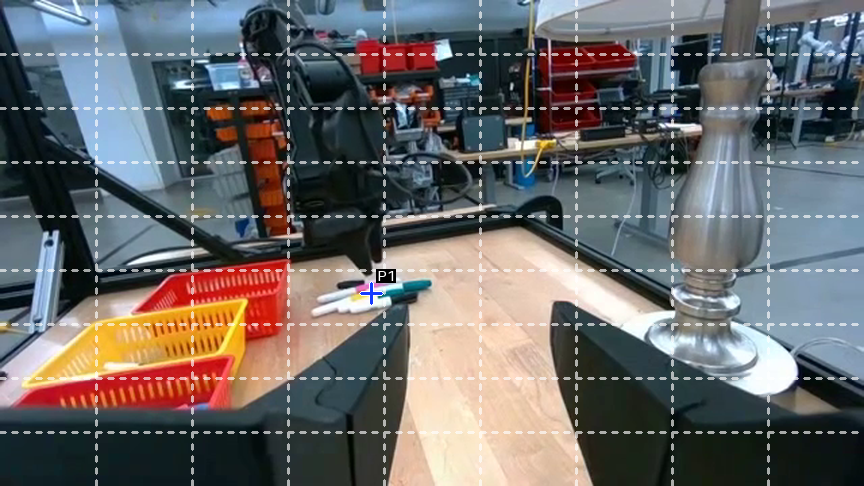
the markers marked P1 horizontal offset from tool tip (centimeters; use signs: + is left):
9
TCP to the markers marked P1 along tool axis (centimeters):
39
